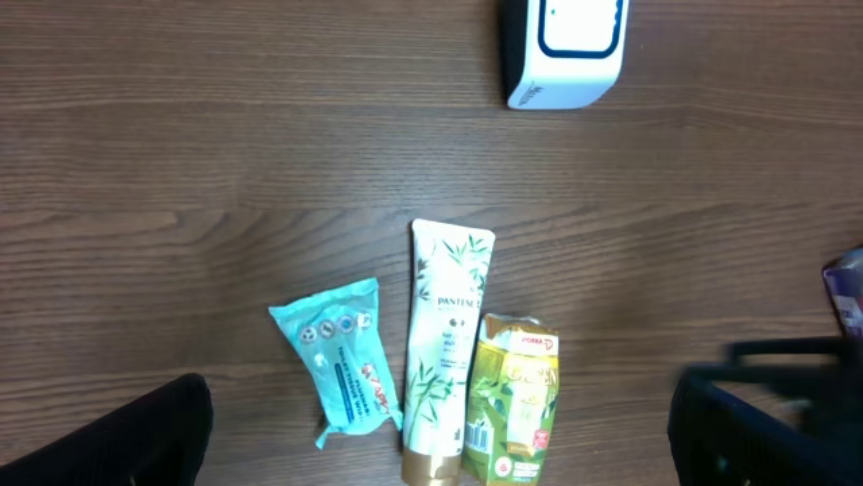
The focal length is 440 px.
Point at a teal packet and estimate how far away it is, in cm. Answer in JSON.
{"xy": [328, 323], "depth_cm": 34.2}
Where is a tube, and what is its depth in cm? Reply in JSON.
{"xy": [451, 247], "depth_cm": 37.4}
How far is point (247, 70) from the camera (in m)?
0.36
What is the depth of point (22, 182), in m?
0.33
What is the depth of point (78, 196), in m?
0.33
